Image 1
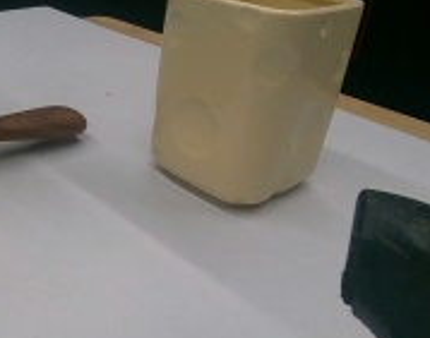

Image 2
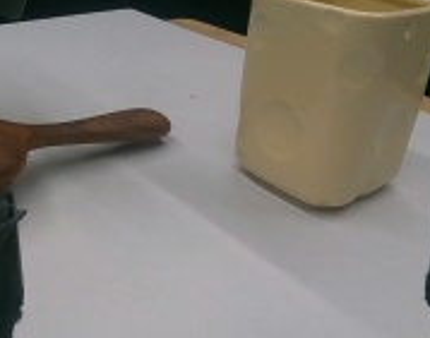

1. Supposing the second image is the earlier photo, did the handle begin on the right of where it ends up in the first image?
yes
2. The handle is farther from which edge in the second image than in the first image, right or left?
left
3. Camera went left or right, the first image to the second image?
left
